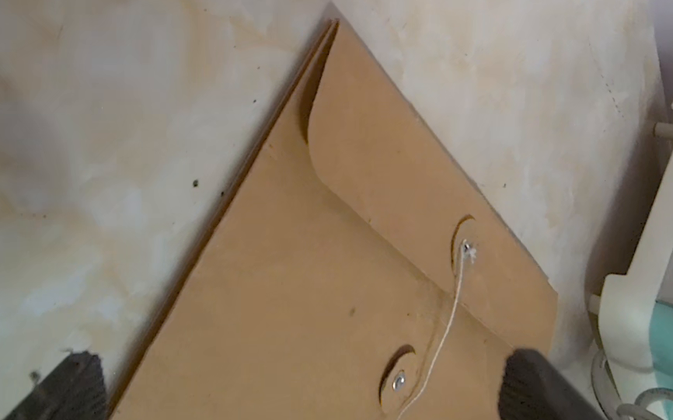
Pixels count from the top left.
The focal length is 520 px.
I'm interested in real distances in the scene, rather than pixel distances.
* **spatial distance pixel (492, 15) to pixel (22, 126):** 18.0 centimeters
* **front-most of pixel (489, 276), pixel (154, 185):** pixel (154, 185)
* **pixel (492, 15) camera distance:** 21.0 centimeters
